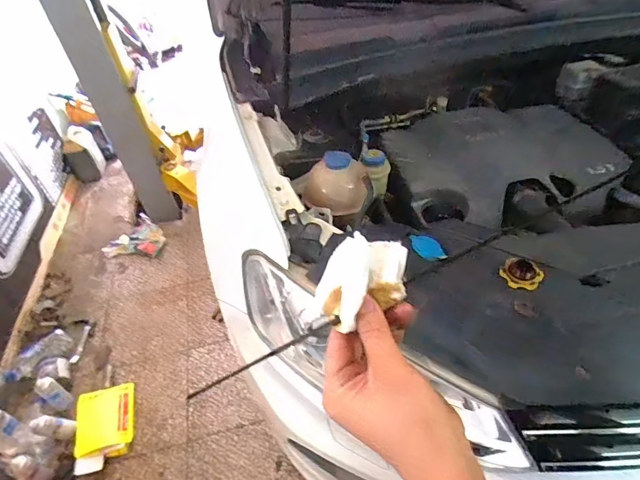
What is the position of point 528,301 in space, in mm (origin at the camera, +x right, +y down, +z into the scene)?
(336, 99, 637)

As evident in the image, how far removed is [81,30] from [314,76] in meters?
1.240

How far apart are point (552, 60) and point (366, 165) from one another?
704 mm

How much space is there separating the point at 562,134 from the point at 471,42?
13.94 inches

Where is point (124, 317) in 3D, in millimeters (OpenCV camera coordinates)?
(-917, 363, 1857)

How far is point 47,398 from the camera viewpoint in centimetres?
150.5

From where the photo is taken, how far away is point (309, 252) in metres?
0.717

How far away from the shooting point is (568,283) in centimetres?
64.7

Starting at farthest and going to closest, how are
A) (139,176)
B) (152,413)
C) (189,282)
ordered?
(139,176), (189,282), (152,413)

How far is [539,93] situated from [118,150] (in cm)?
197.2

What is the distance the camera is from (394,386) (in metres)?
0.259

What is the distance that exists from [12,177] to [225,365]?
1473 mm

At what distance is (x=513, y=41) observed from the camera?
1.092 metres

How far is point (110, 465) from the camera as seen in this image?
1370 mm

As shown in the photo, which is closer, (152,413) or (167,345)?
(152,413)

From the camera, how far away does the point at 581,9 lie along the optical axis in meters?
1.161

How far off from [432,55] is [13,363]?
199.9cm

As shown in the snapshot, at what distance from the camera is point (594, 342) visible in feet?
1.961

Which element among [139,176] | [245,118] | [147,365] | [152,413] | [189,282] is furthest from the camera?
[139,176]

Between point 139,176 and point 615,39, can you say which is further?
point 139,176

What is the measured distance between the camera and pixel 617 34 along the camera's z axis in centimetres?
117.8

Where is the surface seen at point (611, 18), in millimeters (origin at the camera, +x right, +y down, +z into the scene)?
(881, -670, 1197)

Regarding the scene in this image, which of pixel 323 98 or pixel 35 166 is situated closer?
pixel 323 98
